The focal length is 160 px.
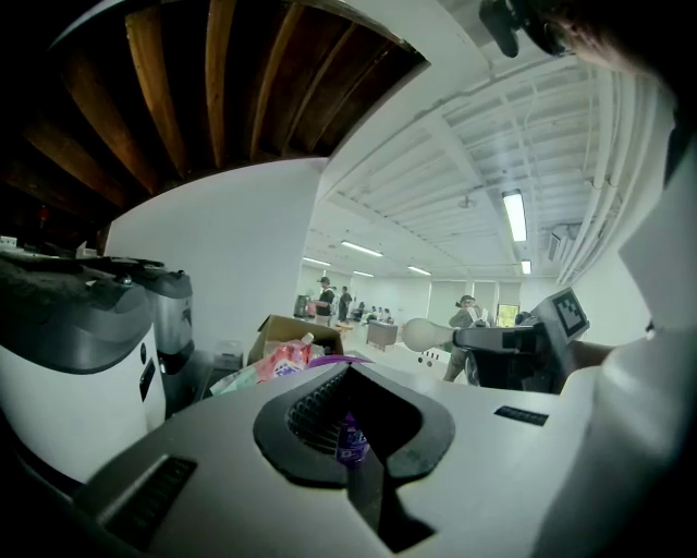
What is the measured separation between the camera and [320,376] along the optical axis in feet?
0.29

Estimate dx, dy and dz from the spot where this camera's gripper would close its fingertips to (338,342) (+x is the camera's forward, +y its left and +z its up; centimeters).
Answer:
(104.3, 6.6, -40.4)

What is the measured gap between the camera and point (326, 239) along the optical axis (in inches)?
163.34

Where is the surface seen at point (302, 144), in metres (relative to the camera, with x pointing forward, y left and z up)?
(1.240, 0.403, 1.246)

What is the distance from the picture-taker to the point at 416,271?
16.388ft

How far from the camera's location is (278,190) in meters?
1.31

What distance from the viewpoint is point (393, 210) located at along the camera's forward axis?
2.57 m

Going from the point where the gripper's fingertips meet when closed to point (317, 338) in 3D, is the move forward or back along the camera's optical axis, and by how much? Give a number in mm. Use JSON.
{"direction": "forward", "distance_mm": 1050}

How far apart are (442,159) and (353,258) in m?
3.76

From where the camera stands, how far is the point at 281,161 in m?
1.28

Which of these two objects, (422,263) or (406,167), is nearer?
(406,167)

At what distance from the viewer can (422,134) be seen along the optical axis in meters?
1.11

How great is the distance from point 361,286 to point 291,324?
14.736 feet

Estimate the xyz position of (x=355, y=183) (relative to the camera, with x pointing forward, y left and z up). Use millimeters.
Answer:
(2051, -128, 1306)

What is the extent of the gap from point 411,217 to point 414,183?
2.910 feet

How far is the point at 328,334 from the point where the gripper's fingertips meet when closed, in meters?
1.15

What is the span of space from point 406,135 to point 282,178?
1105 mm

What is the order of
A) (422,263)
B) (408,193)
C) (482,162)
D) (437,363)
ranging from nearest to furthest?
(482,162), (408,193), (437,363), (422,263)

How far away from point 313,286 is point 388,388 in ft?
17.40

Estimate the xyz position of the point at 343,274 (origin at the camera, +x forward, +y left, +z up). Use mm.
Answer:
(5384, 84, 188)

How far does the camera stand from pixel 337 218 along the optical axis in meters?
3.12

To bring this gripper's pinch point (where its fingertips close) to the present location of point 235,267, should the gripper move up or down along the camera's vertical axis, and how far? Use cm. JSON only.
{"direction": "up", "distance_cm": 15.2}

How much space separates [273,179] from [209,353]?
1.59m

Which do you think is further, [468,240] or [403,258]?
[403,258]

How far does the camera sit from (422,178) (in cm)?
167.0

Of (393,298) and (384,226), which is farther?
(393,298)

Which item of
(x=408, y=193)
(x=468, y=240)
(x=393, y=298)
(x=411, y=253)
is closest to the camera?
(x=408, y=193)
